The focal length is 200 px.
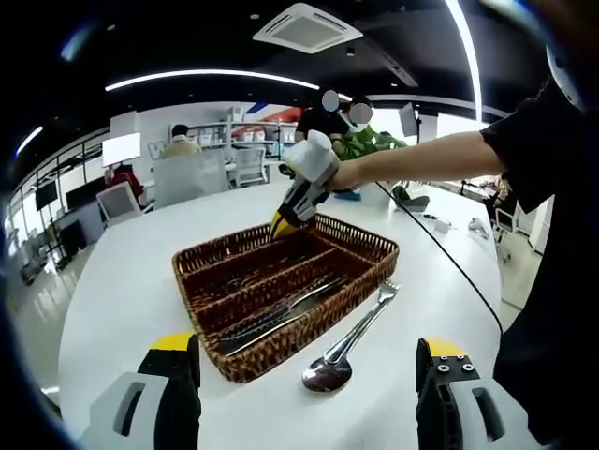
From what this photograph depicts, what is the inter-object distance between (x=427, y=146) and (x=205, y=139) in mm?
4593

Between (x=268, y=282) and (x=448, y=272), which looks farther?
(x=448, y=272)

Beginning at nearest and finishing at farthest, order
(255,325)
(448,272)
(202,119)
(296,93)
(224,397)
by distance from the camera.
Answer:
(224,397), (255,325), (448,272), (202,119), (296,93)

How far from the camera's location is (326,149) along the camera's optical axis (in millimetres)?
286

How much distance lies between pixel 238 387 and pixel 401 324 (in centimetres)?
22.5

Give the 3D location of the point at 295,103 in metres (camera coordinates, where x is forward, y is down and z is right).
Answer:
(4.081, -3.435, -0.376)

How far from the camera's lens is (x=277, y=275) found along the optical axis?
0.269m

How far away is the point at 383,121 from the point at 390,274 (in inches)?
206.80

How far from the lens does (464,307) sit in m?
0.254

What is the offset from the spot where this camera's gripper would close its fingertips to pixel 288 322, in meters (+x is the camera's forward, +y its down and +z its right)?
(0.118, 0.055, -0.026)

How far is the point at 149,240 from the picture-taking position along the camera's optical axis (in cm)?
45.0

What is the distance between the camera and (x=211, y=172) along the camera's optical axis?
1.025m

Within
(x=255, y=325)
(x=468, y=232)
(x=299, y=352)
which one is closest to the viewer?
(x=299, y=352)

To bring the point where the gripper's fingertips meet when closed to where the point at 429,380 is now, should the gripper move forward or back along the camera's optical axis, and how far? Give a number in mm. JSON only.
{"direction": "back", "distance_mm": 68}

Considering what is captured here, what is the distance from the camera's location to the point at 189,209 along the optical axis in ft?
2.335

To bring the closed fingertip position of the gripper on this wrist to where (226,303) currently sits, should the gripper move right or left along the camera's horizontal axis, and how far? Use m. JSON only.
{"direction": "left", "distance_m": 0.099}

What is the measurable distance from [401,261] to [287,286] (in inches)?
10.06

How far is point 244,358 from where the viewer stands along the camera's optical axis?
0.474 feet

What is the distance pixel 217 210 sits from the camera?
0.689 meters

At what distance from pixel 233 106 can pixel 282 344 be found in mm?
4900

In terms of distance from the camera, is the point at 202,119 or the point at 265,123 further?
the point at 265,123

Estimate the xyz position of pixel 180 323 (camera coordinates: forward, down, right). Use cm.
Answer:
(22.1, 11.9, -18.7)

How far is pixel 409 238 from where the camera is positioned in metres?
0.498

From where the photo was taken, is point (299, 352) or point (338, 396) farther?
point (299, 352)

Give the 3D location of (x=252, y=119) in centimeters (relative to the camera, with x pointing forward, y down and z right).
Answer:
(384.7, -283.0, -135.6)

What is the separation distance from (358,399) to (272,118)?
5.130 metres

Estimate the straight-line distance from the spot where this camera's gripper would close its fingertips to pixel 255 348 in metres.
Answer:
0.073
